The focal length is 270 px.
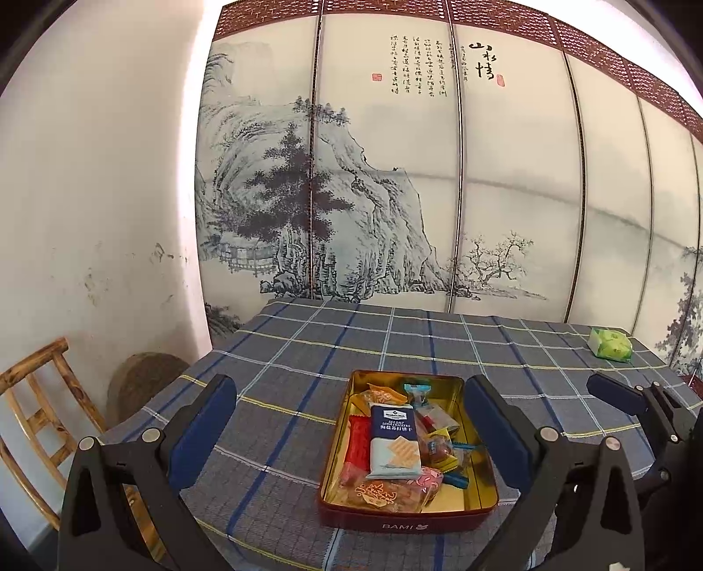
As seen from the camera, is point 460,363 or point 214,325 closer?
point 460,363

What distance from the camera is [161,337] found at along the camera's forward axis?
88.3 centimetres

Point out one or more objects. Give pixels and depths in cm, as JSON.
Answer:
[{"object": "blue plaid table", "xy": [286, 365], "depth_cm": 49.2}, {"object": "red wrapper", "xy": [358, 442], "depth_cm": 30.2}]

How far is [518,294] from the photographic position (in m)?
0.830

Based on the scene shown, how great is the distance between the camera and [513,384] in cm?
42.8

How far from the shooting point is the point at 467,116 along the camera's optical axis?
2.276ft

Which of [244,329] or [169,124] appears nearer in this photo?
[244,329]

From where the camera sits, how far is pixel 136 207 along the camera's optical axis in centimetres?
69.1

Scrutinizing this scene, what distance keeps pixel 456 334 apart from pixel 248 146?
90.3 centimetres

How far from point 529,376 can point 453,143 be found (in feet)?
2.384

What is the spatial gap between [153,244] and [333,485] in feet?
3.283

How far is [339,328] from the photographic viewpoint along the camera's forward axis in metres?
0.658

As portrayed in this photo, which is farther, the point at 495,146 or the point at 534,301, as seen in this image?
the point at 534,301

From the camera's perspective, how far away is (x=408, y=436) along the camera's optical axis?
0.918ft

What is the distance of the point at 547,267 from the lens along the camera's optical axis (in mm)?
772

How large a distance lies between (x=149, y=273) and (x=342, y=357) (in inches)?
32.14

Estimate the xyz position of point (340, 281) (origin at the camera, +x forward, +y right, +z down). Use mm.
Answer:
(934, -32, -60)

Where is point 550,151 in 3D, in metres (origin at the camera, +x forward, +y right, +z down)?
(0.648, 0.706, -0.518)
